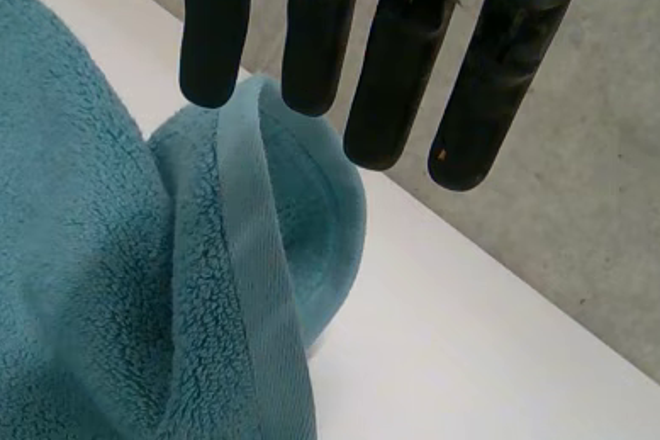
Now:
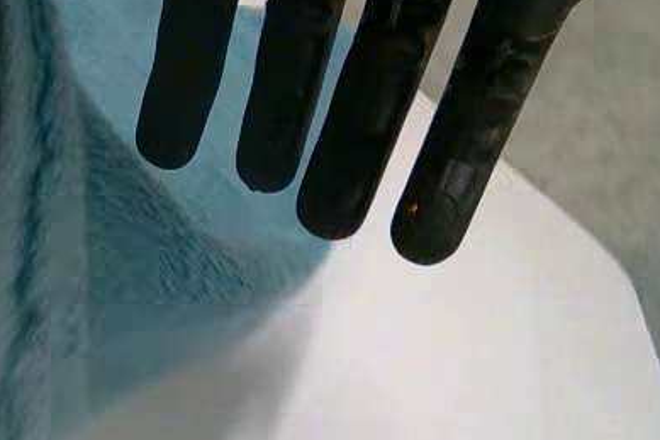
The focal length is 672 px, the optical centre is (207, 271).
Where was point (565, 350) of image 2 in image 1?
out of view
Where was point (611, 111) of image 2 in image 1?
out of view
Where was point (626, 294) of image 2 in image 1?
out of view
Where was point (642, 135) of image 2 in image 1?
out of view
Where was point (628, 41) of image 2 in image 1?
out of view
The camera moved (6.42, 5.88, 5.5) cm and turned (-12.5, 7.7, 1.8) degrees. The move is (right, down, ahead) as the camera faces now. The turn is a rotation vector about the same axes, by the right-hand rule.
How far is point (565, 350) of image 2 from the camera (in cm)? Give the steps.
In image 1: out of view, so can't triangulate
Depth ≈ 38.2 cm
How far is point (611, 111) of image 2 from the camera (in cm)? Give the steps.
In image 1: out of view, so can't triangulate
Depth ≈ 56.0 cm
